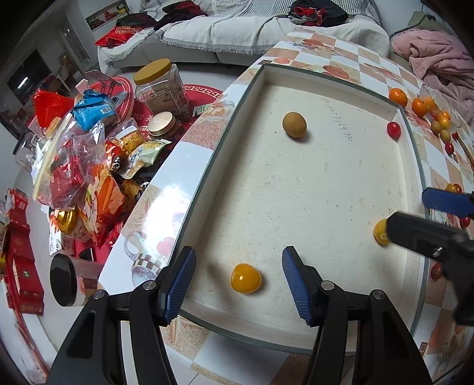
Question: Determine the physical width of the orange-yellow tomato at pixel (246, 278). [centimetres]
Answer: approximately 2.3 centimetres

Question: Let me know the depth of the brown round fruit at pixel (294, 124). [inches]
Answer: approximately 6.3 inches

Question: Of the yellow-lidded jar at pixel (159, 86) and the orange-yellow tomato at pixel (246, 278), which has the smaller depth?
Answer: the orange-yellow tomato

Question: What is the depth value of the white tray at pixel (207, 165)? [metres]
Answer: approximately 0.137 metres

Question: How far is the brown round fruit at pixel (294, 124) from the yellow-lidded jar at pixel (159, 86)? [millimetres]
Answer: approximately 374 millimetres

